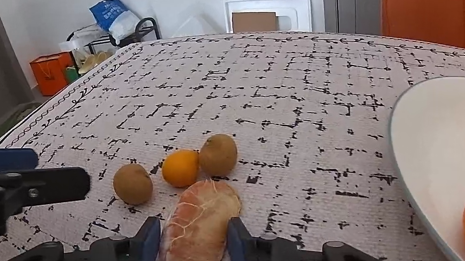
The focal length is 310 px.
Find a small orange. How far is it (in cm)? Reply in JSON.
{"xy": [181, 168], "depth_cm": 20.0}
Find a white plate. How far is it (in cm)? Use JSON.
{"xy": [435, 134], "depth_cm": 17.0}
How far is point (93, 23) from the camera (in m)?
1.981
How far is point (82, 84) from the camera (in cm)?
40.8
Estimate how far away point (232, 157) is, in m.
0.200
